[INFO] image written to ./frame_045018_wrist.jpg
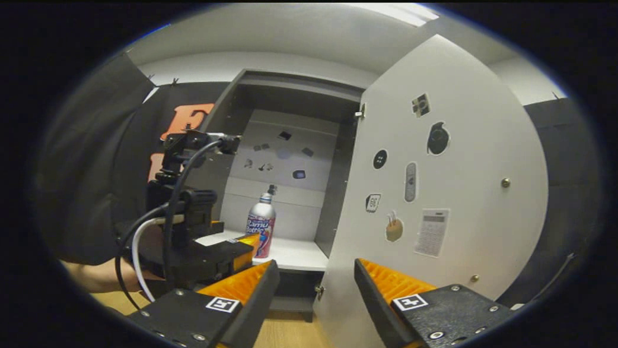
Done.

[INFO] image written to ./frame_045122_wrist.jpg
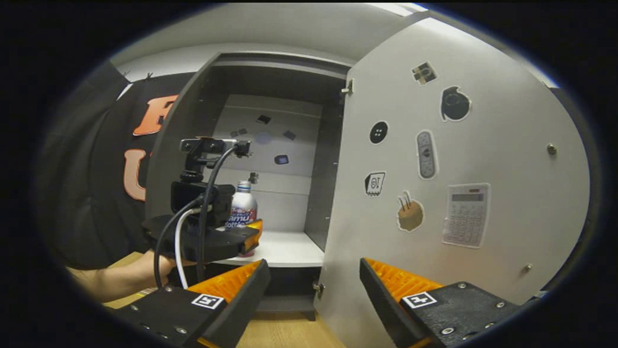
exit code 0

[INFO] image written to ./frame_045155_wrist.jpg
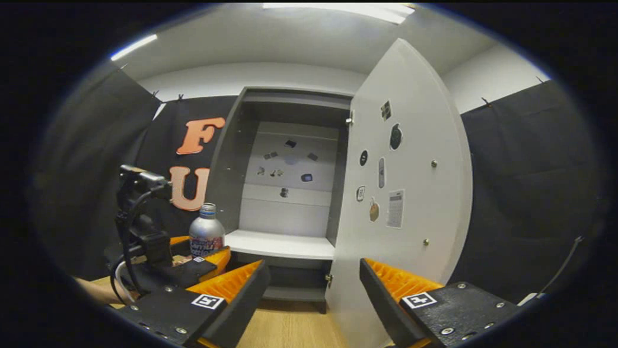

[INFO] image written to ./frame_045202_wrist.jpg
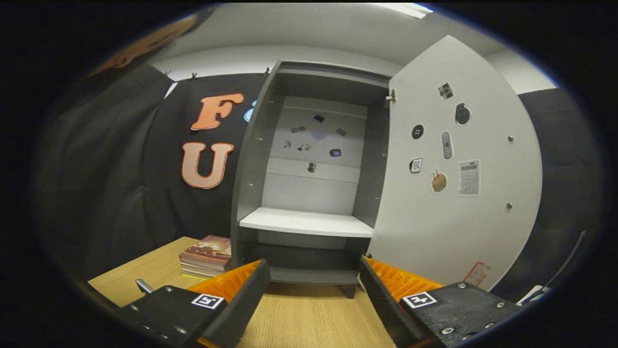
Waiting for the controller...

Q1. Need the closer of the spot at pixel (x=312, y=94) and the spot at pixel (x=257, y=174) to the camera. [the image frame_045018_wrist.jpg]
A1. spot at pixel (x=312, y=94)

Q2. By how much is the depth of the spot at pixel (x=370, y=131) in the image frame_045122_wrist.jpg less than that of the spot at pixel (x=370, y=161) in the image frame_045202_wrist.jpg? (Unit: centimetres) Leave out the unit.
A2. 37.6

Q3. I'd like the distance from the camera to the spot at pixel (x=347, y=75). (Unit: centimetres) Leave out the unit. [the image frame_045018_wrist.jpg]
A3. 160.0

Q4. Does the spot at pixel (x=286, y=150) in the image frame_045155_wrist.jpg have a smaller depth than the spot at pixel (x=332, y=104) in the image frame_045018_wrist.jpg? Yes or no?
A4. no

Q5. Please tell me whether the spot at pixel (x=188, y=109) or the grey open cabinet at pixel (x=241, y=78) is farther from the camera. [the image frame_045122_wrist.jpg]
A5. grey open cabinet at pixel (x=241, y=78)

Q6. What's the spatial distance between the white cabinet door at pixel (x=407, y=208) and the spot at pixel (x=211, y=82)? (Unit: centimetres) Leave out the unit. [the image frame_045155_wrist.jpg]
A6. 188.5

